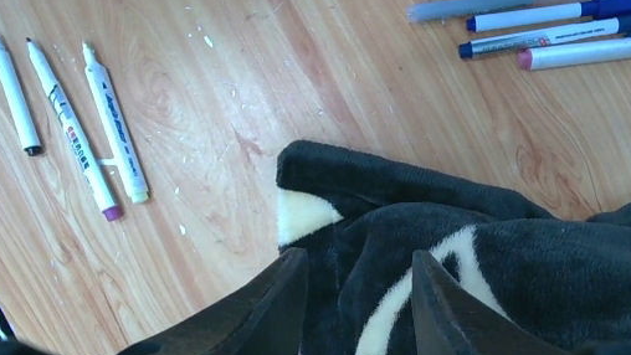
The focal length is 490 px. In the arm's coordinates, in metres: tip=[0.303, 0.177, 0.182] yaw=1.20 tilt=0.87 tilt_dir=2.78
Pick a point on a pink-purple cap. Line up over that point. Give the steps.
Pink-purple cap: pixel (113, 214)
Going straight down, the gripper lands at: (368, 235)
Offset right in the image: about -0.168 m
Offset up in the image: about 0.010 m
Image right, in the arm's axes = (cos(yaw), sin(yaw)) = (cos(1.20), sin(1.20)) = (0.362, 0.932)
Image up, in the arm's axes = (-sin(yaw), cos(yaw)) = (-0.932, 0.362)
Move = offset right * image right + offset up * image up = -0.168 * (0.362, 0.932) + 0.010 * (-0.932, 0.362) = (-0.070, -0.153) m
Goal = tip + move = (0.303, 0.177) + (-0.070, -0.153) = (0.233, 0.024) m
Distance to move = sqrt((-0.070)^2 + (-0.153)^2) = 0.168 m
Lined up before the move (within 0.02 m)? 0.168 >= 0.02, so no
